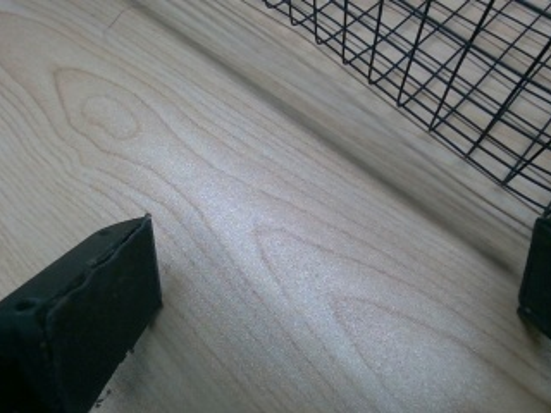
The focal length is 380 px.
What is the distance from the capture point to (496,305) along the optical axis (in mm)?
89

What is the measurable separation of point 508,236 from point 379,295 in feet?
0.131

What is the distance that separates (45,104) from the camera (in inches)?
5.23

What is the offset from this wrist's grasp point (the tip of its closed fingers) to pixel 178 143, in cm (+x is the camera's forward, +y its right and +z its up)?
(0.9, -4.8, 2.6)

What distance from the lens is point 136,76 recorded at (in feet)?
0.444

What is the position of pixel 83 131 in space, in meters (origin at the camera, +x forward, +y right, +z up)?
(0.126, -0.062, 0.024)

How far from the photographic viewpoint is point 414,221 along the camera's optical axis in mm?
101

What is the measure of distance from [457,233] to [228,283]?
0.063m

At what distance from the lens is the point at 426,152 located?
111 millimetres

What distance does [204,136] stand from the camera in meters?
0.121

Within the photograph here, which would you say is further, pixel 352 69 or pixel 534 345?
pixel 352 69

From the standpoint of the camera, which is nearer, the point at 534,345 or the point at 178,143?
the point at 534,345

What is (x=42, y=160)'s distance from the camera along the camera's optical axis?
0.122 metres

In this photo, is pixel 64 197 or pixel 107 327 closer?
pixel 107 327

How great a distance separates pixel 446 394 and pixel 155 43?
0.478ft

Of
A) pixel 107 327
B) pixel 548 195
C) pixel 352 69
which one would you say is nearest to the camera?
pixel 107 327

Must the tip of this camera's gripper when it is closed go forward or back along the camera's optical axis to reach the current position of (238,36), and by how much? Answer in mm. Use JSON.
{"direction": "forward", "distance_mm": 30}

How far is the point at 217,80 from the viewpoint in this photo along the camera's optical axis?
0.432 feet

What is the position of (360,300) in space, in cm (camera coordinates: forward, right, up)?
(9.3, 2.2, -2.4)

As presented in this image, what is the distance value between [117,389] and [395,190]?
3.42 inches

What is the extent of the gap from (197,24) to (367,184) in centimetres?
9.3

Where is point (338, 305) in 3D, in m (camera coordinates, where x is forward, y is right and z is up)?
(0.093, 0.016, -0.025)

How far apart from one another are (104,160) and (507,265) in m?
0.120

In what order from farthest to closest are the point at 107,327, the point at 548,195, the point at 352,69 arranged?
the point at 352,69 > the point at 548,195 > the point at 107,327

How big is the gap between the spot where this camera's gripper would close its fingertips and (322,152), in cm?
2.3

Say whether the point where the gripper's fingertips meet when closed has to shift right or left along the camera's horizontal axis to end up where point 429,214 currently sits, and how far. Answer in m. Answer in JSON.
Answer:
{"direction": "right", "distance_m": 0.025}

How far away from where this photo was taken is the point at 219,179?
0.370ft
